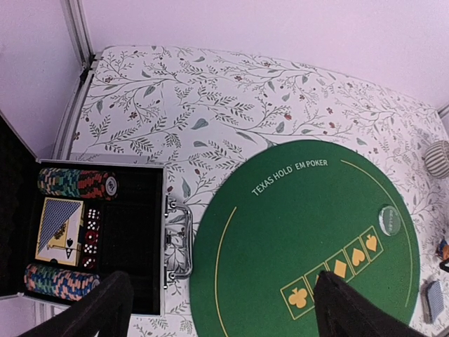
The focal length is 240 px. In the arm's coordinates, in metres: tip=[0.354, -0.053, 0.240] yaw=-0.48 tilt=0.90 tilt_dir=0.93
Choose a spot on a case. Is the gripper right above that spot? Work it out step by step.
Case: at (133, 238)
Where the gripper would land: (189, 275)
Error right in the picture ≈ -0.078 m
Error up in the picture ≈ 0.045 m
Picture right, in the arm's axes = (cos(yaw), sin(yaw)) = (cos(-0.48), sin(-0.48)) = (0.887, -0.462)
Picture up, in the arm's axes = (-sin(yaw), cos(yaw)) = (0.462, 0.887)
Move = error right * picture right + error up * picture up = -0.078 * (0.887, -0.462) + 0.045 * (0.462, 0.887) = (-0.048, 0.076) m
Goal = tip + move = (0.354, -0.053) + (-0.048, 0.076) = (0.306, 0.023) m
Length of the move = sqrt((-0.048)^2 + 0.076^2) = 0.090 m
Lined up (within 0.02 m)? 0.090 >= 0.02, so no
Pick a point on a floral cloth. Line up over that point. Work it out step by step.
Floral cloth: at (193, 110)
Where the gripper would land: (189, 275)
Error right in the picture ≈ -0.006 m
Error up in the picture ≈ 0.271 m
Picture right, in the arm's axes = (cos(yaw), sin(yaw)) = (cos(-0.48), sin(-0.48)) = (0.887, -0.462)
Picture up, in the arm's axes = (-sin(yaw), cos(yaw)) = (0.462, 0.887)
Move = error right * picture right + error up * picture up = -0.006 * (0.887, -0.462) + 0.271 * (0.462, 0.887) = (0.120, 0.243) m
Goal = tip + move = (0.354, -0.053) + (0.120, 0.243) = (0.474, 0.190) m
Length of the move = sqrt(0.120^2 + 0.243^2) = 0.271 m
Lined up already (within 0.02 m)? 0.271 >= 0.02, so no
